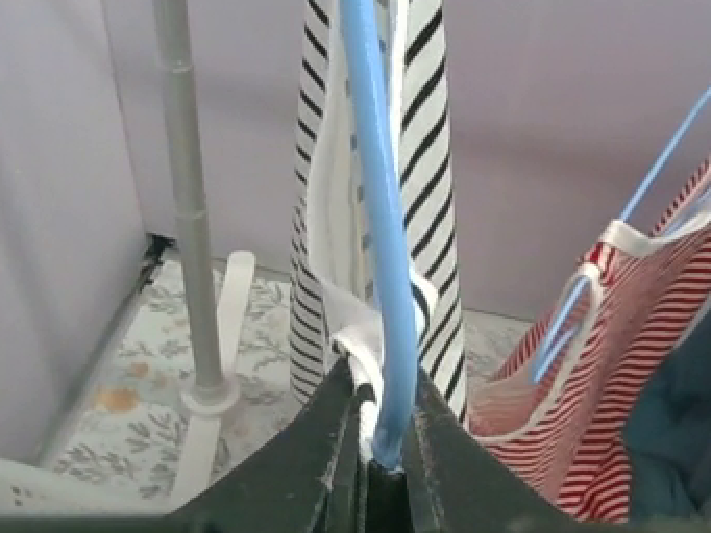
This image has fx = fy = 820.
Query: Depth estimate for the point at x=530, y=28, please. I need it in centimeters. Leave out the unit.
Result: 67.5
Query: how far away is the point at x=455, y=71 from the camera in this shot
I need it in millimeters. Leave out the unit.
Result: 717
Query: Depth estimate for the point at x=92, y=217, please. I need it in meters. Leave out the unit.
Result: 0.819
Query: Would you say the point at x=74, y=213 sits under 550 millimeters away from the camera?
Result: no
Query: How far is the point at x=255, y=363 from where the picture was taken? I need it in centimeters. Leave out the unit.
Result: 82.7
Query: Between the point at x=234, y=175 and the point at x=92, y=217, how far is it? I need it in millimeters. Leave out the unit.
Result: 146
